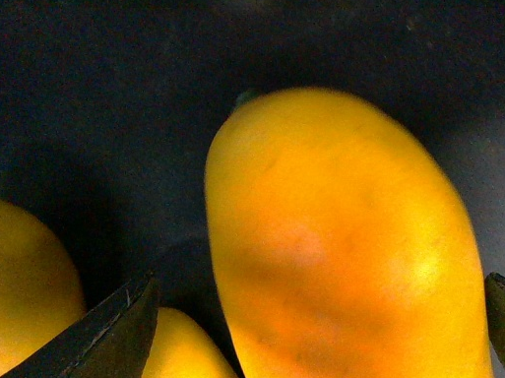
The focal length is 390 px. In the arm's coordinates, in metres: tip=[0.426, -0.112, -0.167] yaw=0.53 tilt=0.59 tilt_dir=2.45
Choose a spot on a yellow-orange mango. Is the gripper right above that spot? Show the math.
Yellow-orange mango: pixel (347, 272)
Where the gripper would land: (318, 284)
Gap right in the picture: about 0.009 m
Gap up in the picture: about 0.007 m
Picture right, in the arm's axes = (cos(yaw), sin(yaw)) = (cos(0.53), sin(0.53)) = (0.863, 0.506)
Picture up, in the arm's axes = (-sin(yaw), cos(yaw)) = (-0.506, 0.863)
Move = gap right * picture right + gap up * picture up = 0.009 * (0.863, 0.506) + 0.007 * (-0.506, 0.863) = (0.004, 0.011) m
Goal = tip + move = (0.426, -0.112) + (0.004, 0.011) = (0.430, -0.101) m
Distance to move = sqrt(0.004^2 + 0.011^2) = 0.012 m
Lined up (within 0.02 m)? 0.012 < 0.02, so yes
